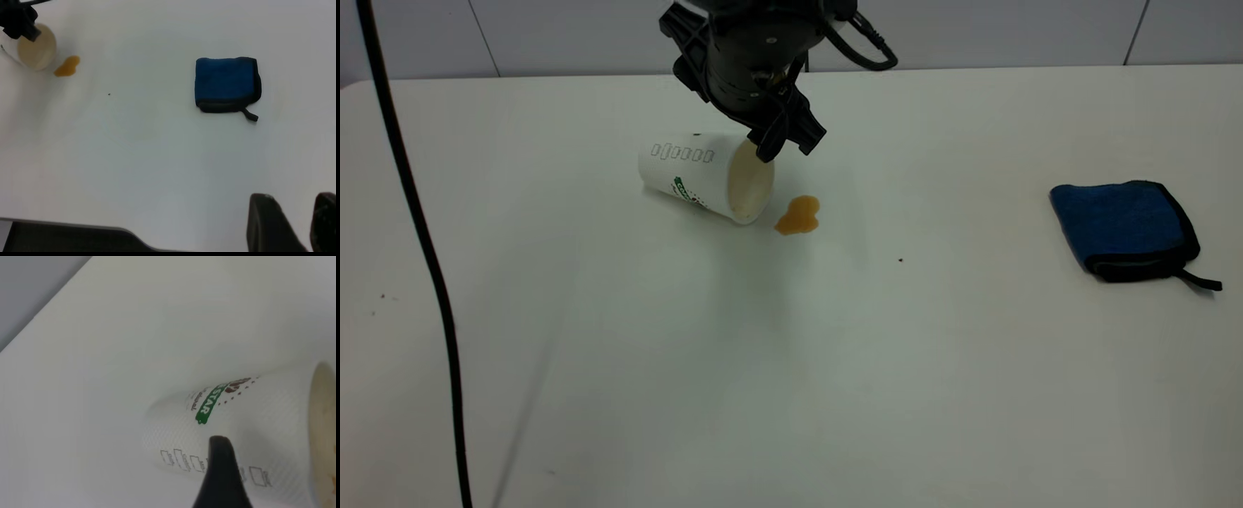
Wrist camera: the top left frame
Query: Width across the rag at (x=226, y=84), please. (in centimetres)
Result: 11.7cm
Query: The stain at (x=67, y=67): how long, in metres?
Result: 0.058m
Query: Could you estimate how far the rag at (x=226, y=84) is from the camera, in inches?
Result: 22.7in
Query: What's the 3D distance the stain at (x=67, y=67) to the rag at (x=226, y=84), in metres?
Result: 0.314m
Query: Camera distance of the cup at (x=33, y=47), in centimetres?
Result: 59.6cm
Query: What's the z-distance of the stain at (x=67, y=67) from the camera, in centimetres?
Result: 63.7cm
